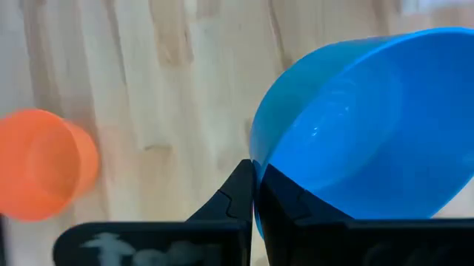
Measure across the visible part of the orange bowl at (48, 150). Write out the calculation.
Actual size: about 11.0 cm
Edges: (49, 112), (49, 216)
Apparent size = 216 - 112 = 104 px
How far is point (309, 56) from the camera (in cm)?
10.6
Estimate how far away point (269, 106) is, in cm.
10.4
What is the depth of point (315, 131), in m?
0.139
